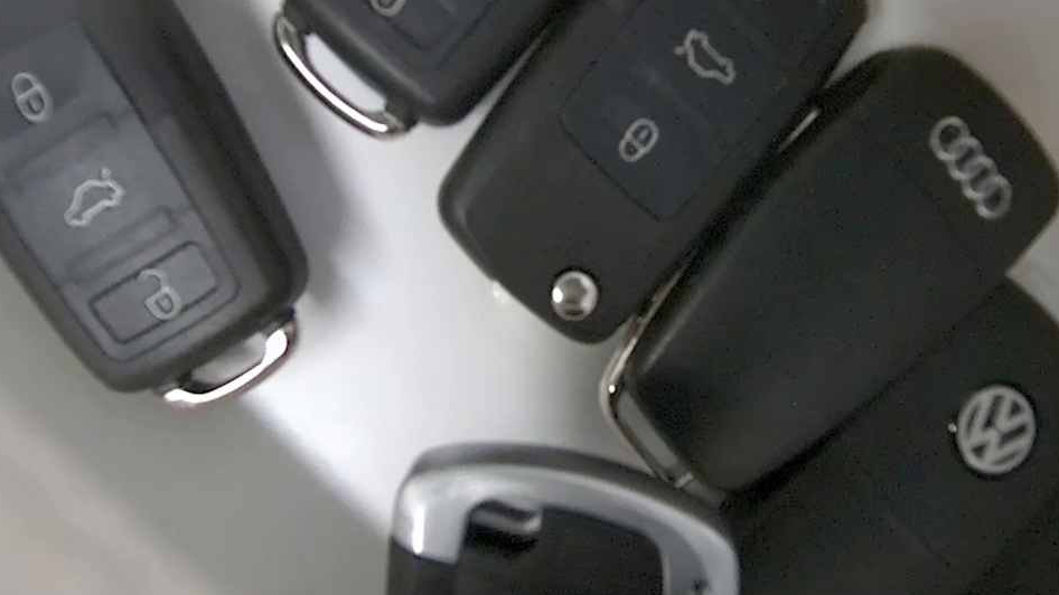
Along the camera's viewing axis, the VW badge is 11cm out.
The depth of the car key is 8cm.
